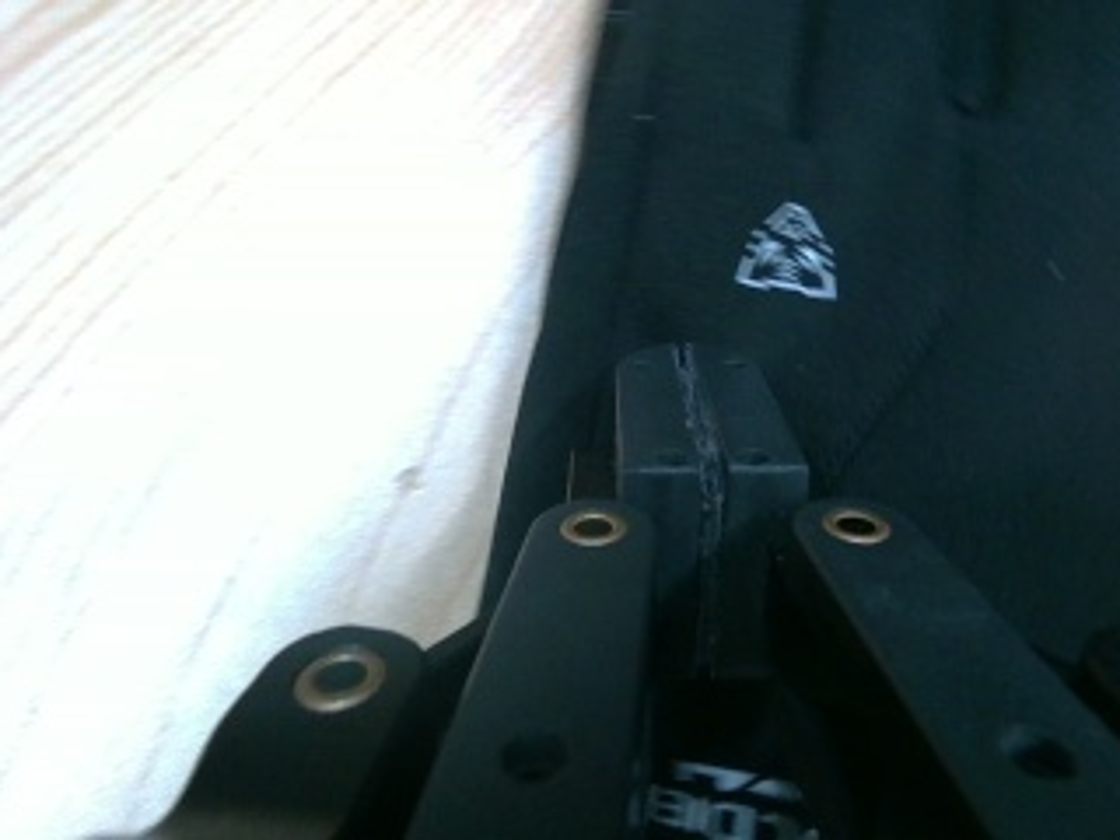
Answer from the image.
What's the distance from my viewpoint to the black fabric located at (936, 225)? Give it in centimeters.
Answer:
13.4 centimeters
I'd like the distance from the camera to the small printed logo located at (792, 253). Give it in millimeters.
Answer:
123 millimeters
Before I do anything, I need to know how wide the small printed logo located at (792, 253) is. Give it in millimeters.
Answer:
14 millimeters
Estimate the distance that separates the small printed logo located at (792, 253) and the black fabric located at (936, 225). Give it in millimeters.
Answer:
31 millimeters
